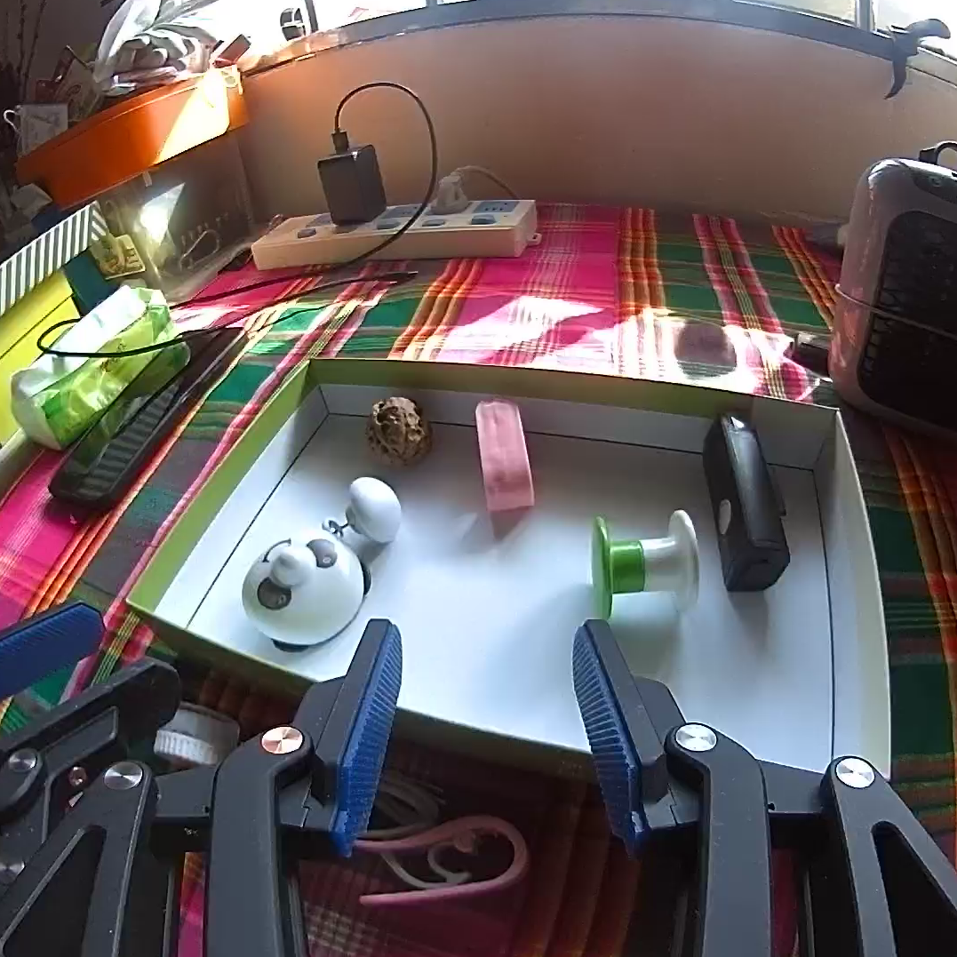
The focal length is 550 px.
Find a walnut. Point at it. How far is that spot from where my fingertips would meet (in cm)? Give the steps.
Where the fingertips would meet: at (486, 649), depth ≈ 12.9 cm
Walnut: at (400, 431), depth ≈ 21.9 cm
Ahead = object depth − fingertip depth = 21.9 − 12.9 = 9.0 cm
Right of the fingertips ≈ -3.4 cm
Down from the fingertips ≈ -6.4 cm
Straight-line distance = √(ahead² + right² + down²) = √(9.0² + (-3.4)² + (-6.4)²) = 11.6 cm
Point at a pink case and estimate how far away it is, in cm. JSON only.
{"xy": [505, 466], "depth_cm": 20.2}
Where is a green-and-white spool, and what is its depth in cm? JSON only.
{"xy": [642, 564], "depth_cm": 16.3}
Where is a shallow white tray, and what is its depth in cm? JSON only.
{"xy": [851, 613], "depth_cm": 14.7}
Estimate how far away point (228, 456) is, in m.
0.205
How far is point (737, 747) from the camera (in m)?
0.074
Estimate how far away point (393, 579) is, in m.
0.199
